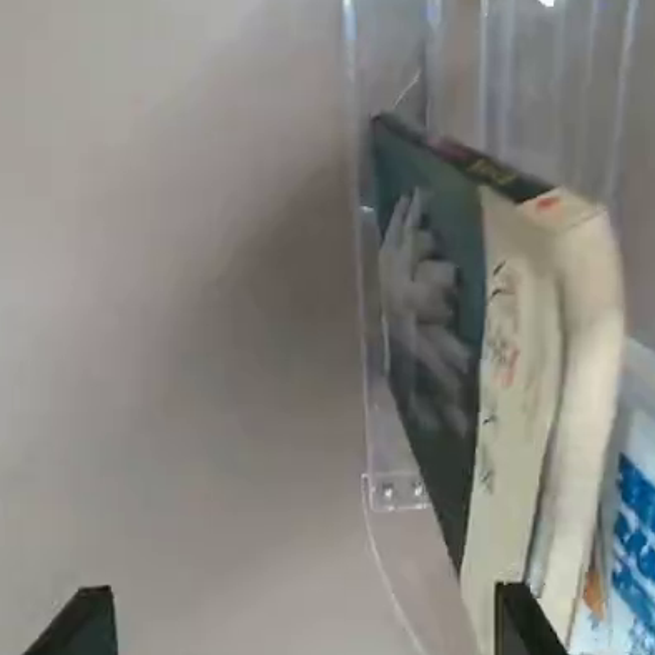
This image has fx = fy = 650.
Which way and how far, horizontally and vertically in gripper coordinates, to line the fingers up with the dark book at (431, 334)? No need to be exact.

44 mm right; 52 mm up

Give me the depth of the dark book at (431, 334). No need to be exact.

269 mm

